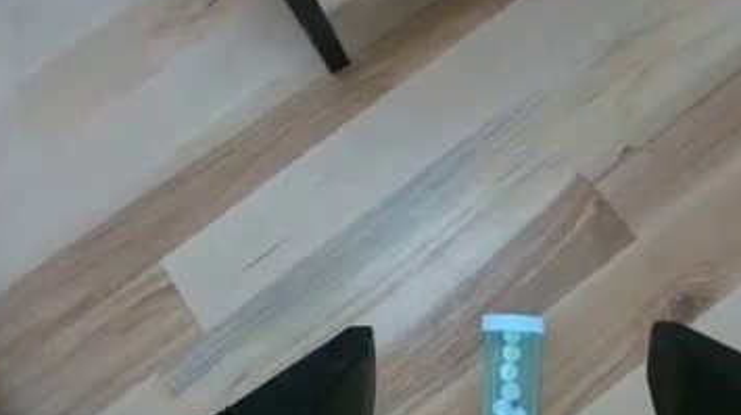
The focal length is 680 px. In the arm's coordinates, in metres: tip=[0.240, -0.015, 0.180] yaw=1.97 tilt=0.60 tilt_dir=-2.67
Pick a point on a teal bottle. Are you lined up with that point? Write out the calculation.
Teal bottle: at (508, 403)
Spot straight below the gripper: (497, 391)
Offset right in the picture ≈ 0.004 m
Offset up in the picture ≈ -0.005 m
Picture right, in the arm's axes = (cos(yaw), sin(yaw)) = (cos(1.97), sin(1.97)) = (-0.389, 0.921)
Picture up, in the arm's axes = (-sin(yaw), cos(yaw)) = (-0.921, -0.389)
Move = offset right × picture right + offset up × picture up = 0.004 × (-0.389, 0.921) + (-0.005) × (-0.921, -0.389) = (0.003, 0.006) m
Goal = tip + move = (0.240, -0.015) + (0.003, 0.006) = (0.243, -0.009) m
Length of the move = √(0.003² + 0.006²) = 0.007 m
Lined up (within 0.02 m)? 0.007 < 0.02, so yes
